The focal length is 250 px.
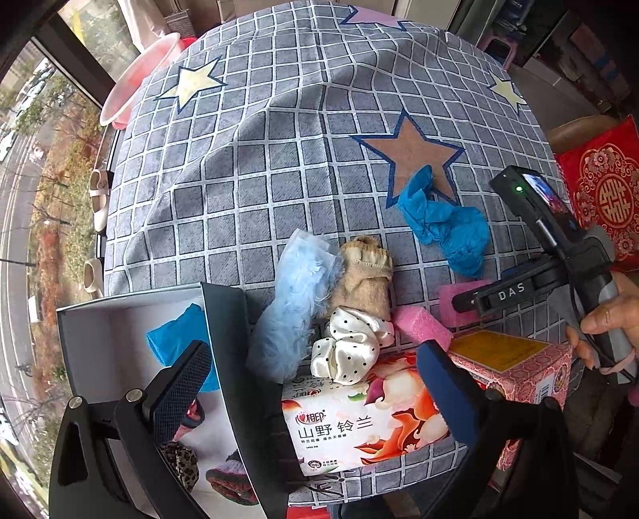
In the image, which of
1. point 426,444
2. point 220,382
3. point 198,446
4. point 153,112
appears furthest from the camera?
point 153,112

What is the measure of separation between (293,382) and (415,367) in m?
0.115

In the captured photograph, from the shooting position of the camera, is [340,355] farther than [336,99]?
No

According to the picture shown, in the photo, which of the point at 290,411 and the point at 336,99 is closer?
the point at 290,411

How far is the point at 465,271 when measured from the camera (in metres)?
0.246

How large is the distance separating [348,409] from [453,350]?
0.364 ft

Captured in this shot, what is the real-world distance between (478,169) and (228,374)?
1.252 feet

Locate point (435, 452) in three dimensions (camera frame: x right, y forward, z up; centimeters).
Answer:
(15.8, 22.4, -23.4)

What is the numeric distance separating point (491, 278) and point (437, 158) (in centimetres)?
16.8

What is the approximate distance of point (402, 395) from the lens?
0.177 m

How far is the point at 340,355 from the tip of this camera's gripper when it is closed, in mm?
70

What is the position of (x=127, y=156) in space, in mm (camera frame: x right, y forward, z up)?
(-286, 265, 178)

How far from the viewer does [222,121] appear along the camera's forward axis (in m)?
0.266

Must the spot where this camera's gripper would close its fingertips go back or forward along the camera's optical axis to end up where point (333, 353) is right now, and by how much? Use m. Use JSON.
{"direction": "forward", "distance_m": 0.062}

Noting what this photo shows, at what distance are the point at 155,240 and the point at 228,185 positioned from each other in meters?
0.110

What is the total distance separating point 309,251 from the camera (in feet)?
0.645

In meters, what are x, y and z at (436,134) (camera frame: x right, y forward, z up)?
(0.170, 0.269, 0.191)

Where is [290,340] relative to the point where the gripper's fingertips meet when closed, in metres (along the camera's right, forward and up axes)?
(-0.019, 0.068, -0.022)

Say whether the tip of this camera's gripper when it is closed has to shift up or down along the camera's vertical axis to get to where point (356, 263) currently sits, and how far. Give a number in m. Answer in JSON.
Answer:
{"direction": "up", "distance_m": 0.042}

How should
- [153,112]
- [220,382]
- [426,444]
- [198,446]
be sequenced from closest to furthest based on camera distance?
[220,382], [426,444], [198,446], [153,112]

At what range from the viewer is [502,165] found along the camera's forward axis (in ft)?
0.871

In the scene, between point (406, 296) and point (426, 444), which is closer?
point (426, 444)

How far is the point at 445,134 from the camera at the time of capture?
0.269 meters

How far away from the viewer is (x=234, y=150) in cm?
24.7

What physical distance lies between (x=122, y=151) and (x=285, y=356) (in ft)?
1.295

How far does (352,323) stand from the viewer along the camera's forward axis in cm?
20.4

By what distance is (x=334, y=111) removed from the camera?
271mm
